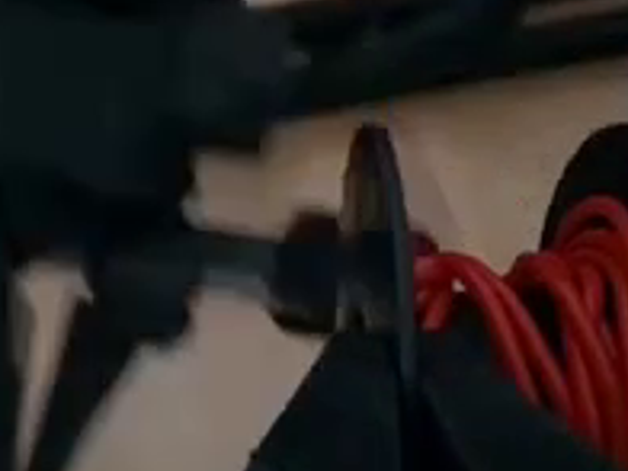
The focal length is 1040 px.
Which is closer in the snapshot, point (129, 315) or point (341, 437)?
point (341, 437)

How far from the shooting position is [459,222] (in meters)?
0.479

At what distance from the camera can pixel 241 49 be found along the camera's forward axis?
22.5 centimetres

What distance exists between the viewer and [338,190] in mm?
497

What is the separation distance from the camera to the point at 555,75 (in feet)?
1.773

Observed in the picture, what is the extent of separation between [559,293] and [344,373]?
0.044 metres

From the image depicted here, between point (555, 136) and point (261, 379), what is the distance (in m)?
0.196

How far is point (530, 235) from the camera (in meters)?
0.470

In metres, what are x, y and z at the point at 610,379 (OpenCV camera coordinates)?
(0.034, 0.017, 0.120)

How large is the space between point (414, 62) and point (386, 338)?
0.438 meters

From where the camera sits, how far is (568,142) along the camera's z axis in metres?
0.508

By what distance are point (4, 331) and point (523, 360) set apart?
15.8cm

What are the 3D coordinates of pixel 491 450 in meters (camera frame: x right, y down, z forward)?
(0.013, 0.016, 0.078)

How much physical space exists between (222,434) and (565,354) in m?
0.304

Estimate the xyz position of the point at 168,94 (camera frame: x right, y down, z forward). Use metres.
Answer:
(-0.030, -0.029, 0.215)

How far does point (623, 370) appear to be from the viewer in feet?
0.397

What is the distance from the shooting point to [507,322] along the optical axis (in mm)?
122

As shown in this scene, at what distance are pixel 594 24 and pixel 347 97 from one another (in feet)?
0.452

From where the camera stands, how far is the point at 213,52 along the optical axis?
0.219 metres
